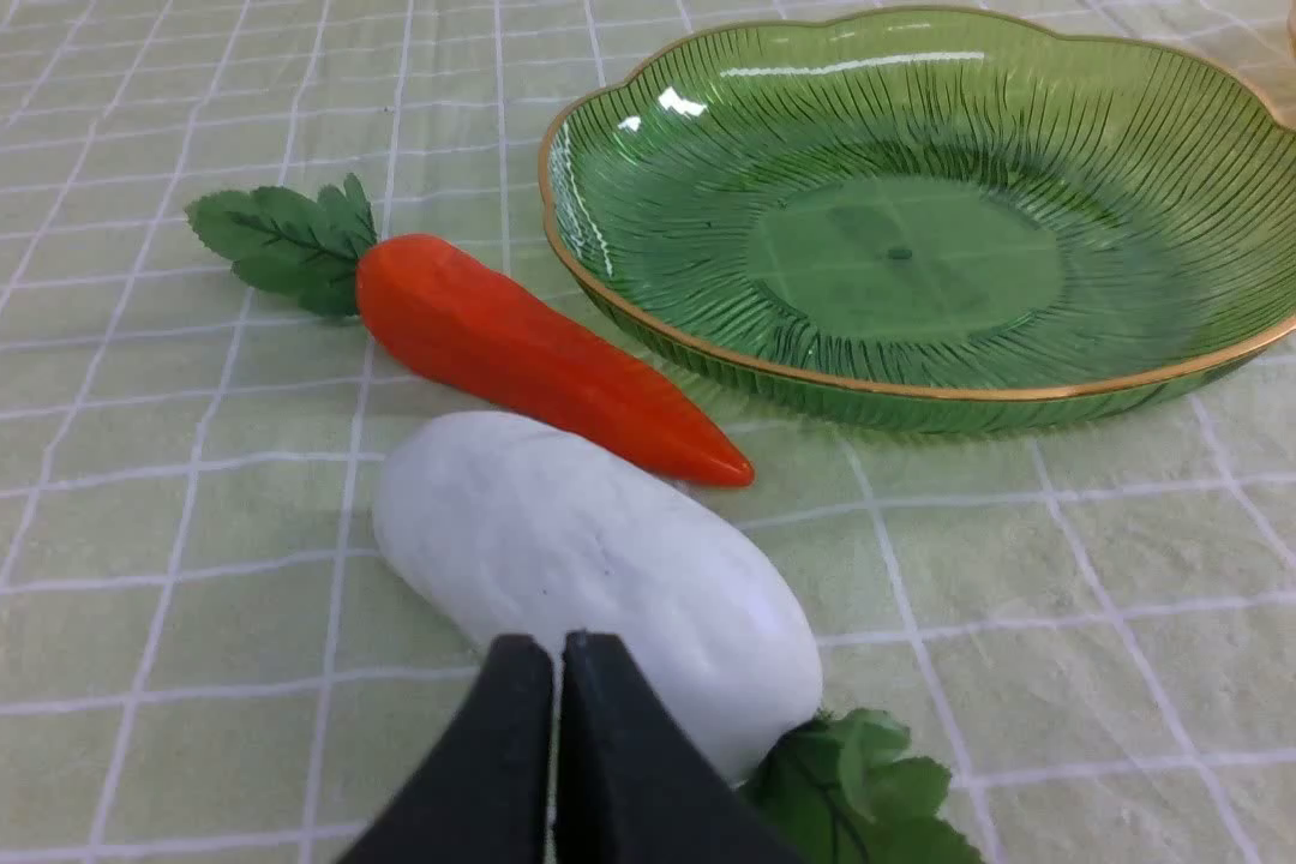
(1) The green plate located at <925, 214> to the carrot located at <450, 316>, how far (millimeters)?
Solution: 189 millimeters
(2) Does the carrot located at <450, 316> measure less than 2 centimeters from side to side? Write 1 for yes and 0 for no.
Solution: 0
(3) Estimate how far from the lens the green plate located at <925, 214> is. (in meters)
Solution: 0.399 meters
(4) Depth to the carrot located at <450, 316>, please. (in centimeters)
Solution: 32.8 centimeters
